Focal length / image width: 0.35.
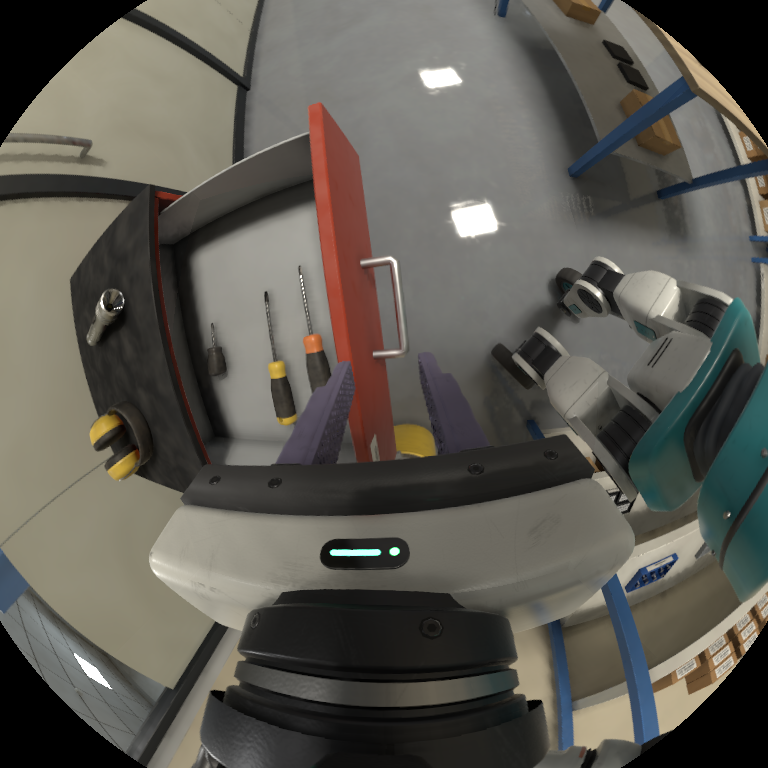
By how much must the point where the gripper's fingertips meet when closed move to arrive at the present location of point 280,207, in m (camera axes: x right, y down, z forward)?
(-0.156, -0.254, 0.119)

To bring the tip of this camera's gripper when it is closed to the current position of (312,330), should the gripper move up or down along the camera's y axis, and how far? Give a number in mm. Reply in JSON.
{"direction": "up", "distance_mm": 66}

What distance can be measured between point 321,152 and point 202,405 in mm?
504

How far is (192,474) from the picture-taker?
13.32 inches

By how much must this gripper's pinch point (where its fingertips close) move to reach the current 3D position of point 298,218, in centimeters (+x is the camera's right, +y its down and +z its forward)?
(-12.5, -22.9, 12.1)

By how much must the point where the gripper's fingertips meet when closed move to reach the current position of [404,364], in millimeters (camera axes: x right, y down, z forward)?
(83, -71, 916)

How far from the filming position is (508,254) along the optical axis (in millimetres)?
895

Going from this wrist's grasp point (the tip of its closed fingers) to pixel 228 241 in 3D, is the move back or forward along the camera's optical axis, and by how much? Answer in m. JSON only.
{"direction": "forward", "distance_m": 0.149}

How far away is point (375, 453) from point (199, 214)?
45.0 centimetres

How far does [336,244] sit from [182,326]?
1.351 feet

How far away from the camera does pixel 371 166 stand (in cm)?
86.2

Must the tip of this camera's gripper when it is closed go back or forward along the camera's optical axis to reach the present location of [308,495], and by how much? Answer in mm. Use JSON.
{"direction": "back", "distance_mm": 140}

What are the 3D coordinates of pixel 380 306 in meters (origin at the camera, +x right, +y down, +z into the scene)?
(-0.014, -0.311, 1.061)

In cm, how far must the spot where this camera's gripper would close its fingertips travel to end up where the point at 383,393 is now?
16.1

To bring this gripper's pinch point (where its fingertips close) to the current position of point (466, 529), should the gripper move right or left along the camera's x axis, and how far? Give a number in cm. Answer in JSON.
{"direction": "right", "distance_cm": 1.6}

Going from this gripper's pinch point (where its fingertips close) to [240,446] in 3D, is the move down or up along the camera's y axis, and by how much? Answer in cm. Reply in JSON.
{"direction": "down", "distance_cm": 12.8}

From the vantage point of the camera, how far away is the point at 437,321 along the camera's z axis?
104.0cm

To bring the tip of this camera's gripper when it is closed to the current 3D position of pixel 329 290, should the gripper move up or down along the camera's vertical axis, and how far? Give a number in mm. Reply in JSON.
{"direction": "up", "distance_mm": 73}

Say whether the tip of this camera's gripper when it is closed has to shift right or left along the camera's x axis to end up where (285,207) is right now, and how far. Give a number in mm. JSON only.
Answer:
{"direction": "left", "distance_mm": 147}

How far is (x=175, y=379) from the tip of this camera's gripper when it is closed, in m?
0.292
